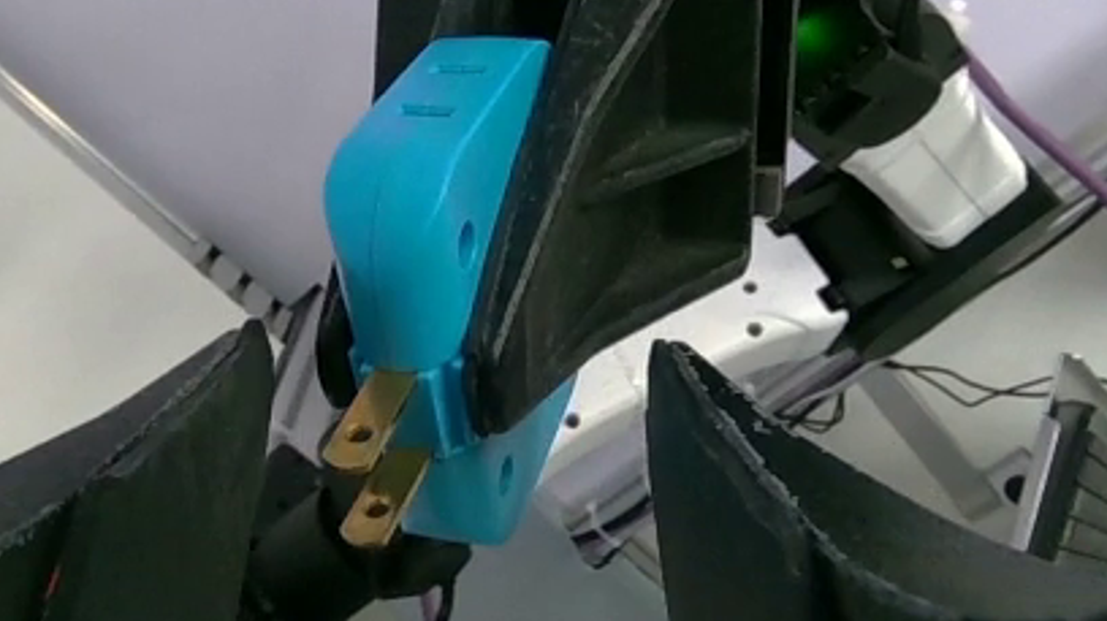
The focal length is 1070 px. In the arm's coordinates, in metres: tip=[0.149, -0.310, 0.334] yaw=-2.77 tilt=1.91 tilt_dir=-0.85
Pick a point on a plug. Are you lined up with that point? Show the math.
Plug: at (438, 256)
Where the gripper would land if lowered vertically: (458, 358)
Gap right in the picture ≈ -0.017 m
Gap up in the picture ≈ -0.016 m, after correcting for the viewing angle (in raw pixels, the point is above the landing spot)
Picture right, in the arm's axes = (cos(yaw), sin(yaw)) = (cos(-2.77), sin(-2.77)) = (-0.932, -0.363)
Picture up, in the arm's axes = (-sin(yaw), cos(yaw)) = (0.363, -0.932)
Move = gap right × picture right + gap up × picture up = -0.017 × (-0.932, -0.363) + (-0.016) × (0.363, -0.932) = (0.010, 0.021) m
Goal = tip + move = (0.149, -0.310) + (0.010, 0.021) = (0.159, -0.289) m
Length of the move = √(0.010² + 0.021²) = 0.023 m
Lined up (within 0.02 m)? 0.023 ≥ 0.02, so no
